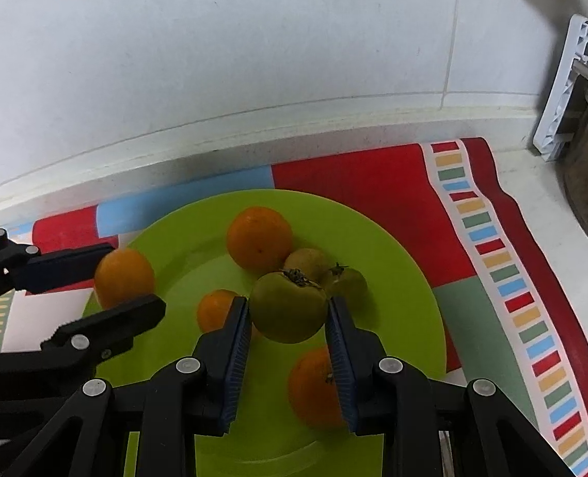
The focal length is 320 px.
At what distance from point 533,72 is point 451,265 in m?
0.223

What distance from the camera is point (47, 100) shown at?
17.3 centimetres

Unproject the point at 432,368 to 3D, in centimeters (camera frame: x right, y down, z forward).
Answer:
(7.1, 6.8, 14.3)

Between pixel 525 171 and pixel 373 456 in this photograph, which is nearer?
pixel 373 456

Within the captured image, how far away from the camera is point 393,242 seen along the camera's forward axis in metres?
0.191

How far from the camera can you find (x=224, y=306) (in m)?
0.160

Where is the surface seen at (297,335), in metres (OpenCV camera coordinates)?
(0.001, 0.035, 0.110)

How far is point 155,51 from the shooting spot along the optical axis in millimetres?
172

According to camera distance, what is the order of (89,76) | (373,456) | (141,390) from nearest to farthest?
(141,390)
(373,456)
(89,76)

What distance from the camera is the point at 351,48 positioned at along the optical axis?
19.5cm

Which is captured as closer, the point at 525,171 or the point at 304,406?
the point at 304,406

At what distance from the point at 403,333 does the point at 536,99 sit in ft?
0.948

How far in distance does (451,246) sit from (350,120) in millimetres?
123

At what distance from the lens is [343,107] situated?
232mm

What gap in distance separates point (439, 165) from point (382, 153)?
0.167 feet

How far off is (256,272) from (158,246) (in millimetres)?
75

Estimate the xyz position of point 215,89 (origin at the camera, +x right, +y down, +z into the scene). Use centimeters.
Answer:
(-5.7, -10.6, 20.6)

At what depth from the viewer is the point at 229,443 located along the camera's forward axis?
0.139 m

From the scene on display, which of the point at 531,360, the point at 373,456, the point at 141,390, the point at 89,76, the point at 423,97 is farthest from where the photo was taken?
the point at 423,97

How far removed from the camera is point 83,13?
13.4 cm

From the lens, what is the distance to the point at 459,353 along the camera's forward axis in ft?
0.534

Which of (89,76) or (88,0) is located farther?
(89,76)
